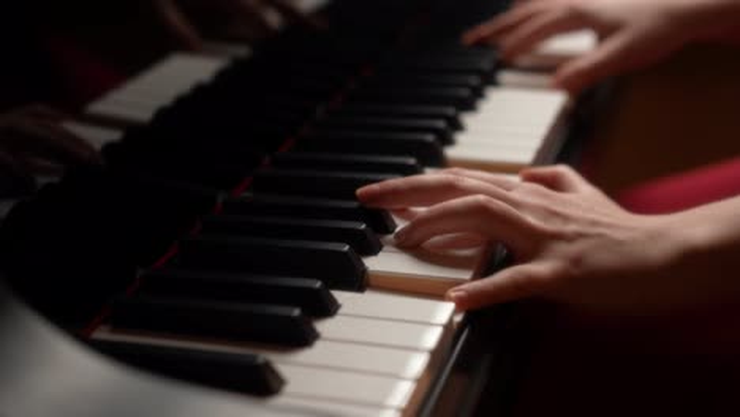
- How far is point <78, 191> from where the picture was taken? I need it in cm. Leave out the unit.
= 70.7
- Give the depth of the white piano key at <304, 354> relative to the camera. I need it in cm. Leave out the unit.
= 60.7
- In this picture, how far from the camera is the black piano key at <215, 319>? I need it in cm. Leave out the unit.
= 62.1
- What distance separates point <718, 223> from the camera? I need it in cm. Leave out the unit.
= 66.9
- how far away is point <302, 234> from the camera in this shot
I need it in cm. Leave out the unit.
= 68.3
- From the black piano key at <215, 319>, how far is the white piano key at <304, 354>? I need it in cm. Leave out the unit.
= 4.3
